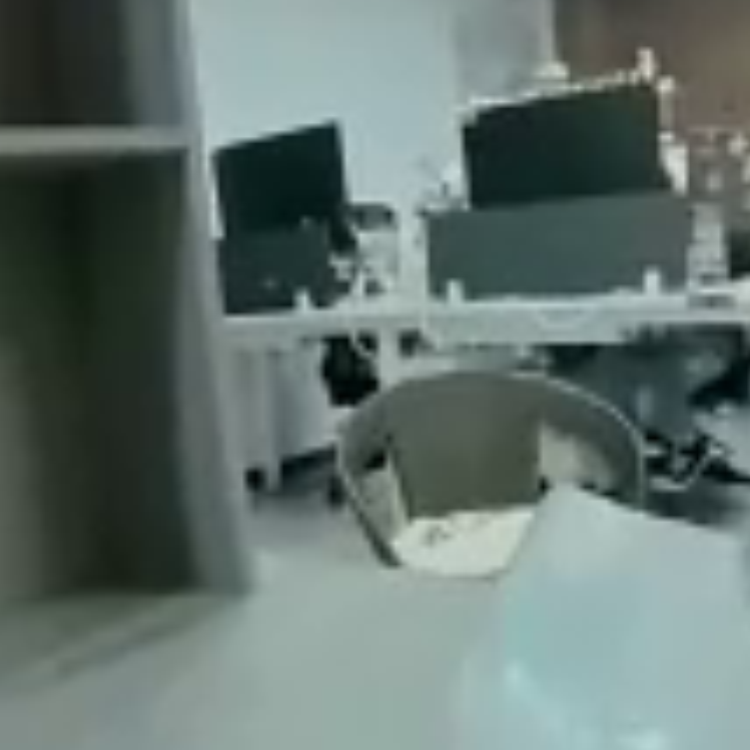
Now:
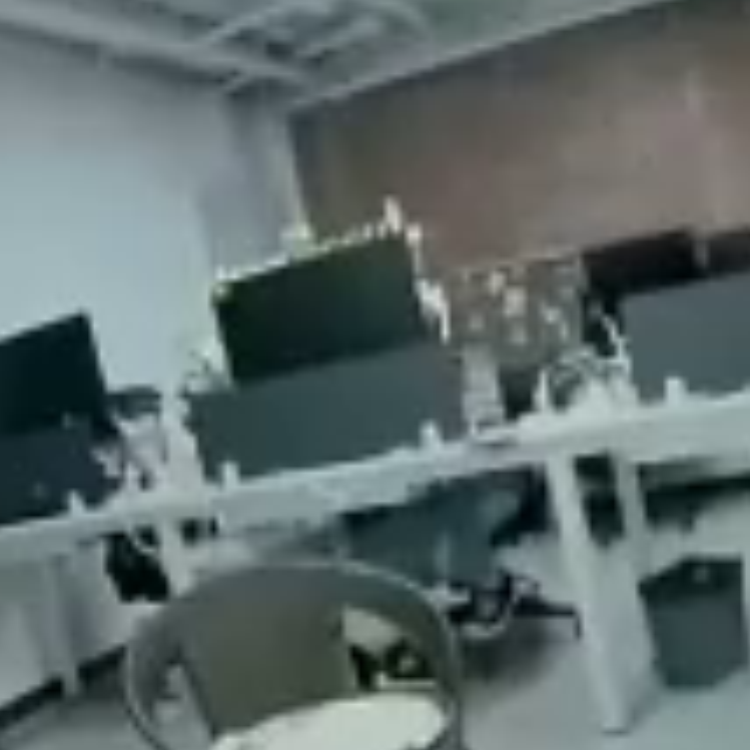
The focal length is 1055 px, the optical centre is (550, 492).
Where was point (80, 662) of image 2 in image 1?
[282, 457]
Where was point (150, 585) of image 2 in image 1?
[362, 387]
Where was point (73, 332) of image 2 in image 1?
[322, 140]
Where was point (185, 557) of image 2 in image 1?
[398, 365]
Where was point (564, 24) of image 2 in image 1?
out of view
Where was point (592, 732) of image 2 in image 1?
out of view
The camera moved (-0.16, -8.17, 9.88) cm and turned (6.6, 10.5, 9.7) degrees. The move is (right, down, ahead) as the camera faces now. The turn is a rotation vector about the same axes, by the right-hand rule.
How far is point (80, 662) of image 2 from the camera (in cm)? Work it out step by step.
In image 1: (282, 457)
Lens distortion: too large to triangulate
Estimated depth ≈ 415.2 cm
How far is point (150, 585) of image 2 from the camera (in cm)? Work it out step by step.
In image 1: (362, 387)
Lens distortion: too large to triangulate
Estimated depth ≈ 372.3 cm
